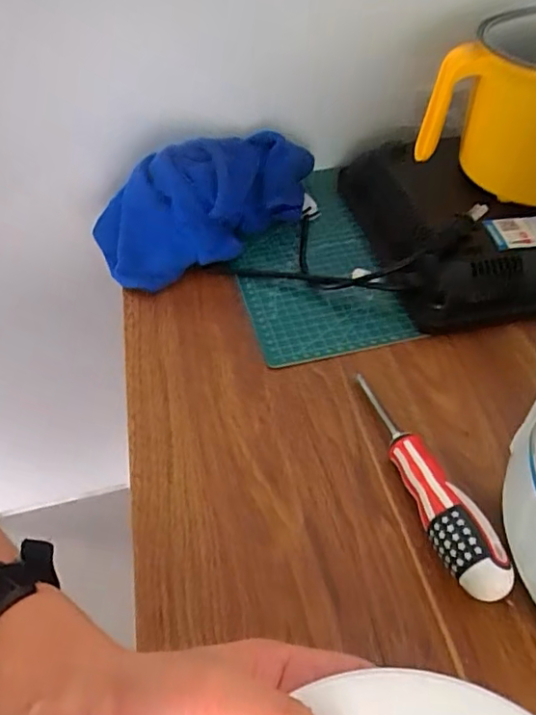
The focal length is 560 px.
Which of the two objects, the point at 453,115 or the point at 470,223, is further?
the point at 453,115

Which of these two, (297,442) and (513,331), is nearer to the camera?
(297,442)

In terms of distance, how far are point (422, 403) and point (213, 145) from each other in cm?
33.3

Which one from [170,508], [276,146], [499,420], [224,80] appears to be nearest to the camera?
[170,508]

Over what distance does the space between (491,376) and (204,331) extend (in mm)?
251

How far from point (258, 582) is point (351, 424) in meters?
0.138

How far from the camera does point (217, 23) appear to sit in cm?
54.3

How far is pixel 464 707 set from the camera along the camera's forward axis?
237 mm

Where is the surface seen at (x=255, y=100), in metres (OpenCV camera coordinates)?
(-0.016, -0.332, 0.725)

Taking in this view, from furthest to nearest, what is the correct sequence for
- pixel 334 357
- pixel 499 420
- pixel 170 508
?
pixel 334 357
pixel 499 420
pixel 170 508

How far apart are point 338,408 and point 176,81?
1.724 ft

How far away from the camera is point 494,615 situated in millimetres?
328

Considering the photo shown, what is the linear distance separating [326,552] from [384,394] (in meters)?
0.142

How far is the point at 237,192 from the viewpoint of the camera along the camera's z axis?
0.573 m

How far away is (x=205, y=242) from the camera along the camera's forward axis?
57.8 centimetres

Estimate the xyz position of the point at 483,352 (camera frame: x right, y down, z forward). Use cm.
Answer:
(18.5, -0.5, 48.1)

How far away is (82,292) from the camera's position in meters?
0.805

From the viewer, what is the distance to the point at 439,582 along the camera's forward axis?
1.127 feet

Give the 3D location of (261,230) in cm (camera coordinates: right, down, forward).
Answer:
(-0.7, -13.5, 59.5)

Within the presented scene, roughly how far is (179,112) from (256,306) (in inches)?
17.65

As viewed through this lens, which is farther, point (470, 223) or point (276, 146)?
point (276, 146)

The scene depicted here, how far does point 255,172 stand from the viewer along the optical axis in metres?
0.587

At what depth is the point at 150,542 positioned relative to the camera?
373 mm
